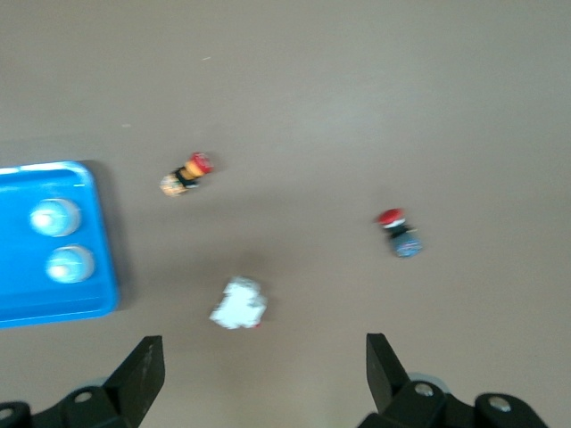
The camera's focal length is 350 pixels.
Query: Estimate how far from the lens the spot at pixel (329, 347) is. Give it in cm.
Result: 62.0 cm
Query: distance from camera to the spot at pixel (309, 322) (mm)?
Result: 611 mm
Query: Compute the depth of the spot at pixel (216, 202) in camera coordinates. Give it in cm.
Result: 57.4 cm
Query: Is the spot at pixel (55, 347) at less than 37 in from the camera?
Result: yes
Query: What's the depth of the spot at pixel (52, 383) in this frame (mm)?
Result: 638 mm
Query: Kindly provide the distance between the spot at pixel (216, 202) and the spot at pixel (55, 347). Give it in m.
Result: 0.406 m
